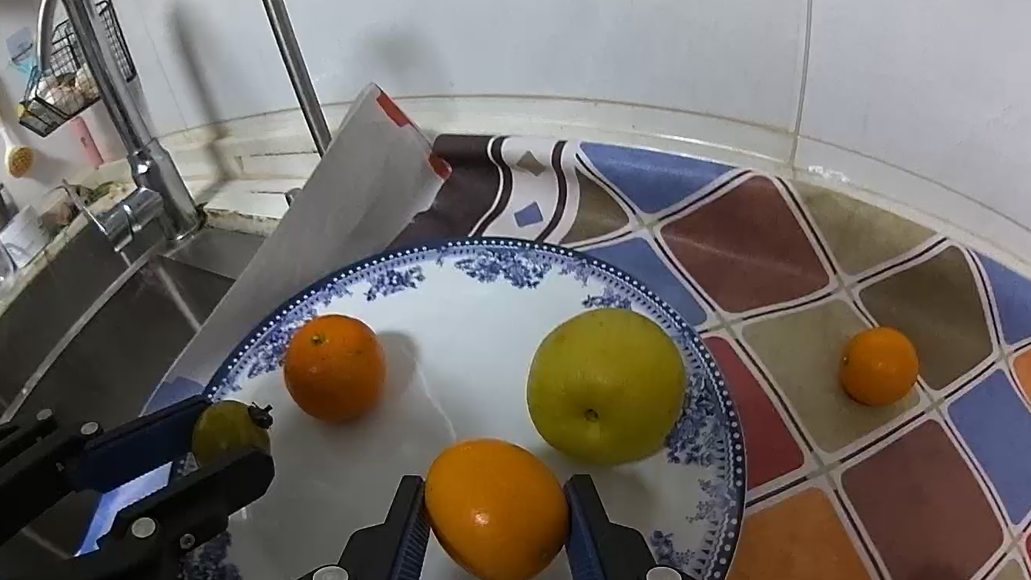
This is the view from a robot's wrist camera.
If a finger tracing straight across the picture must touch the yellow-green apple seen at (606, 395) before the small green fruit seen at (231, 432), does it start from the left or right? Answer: right
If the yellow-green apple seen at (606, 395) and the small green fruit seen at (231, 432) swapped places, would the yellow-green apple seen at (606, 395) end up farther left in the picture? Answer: yes
